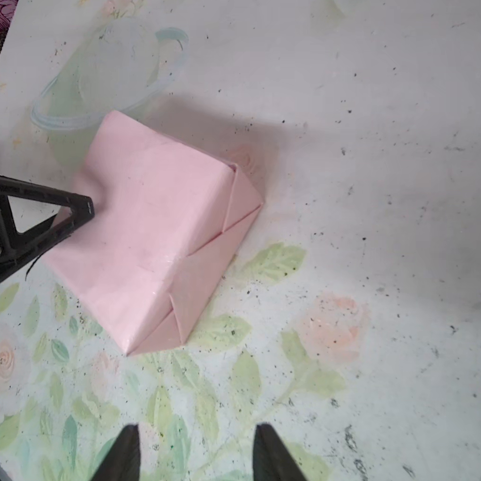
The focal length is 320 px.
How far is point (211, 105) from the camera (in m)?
0.315
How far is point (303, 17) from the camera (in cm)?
28.2
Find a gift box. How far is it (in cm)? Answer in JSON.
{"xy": [143, 264], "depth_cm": 22.3}
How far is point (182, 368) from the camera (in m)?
0.280
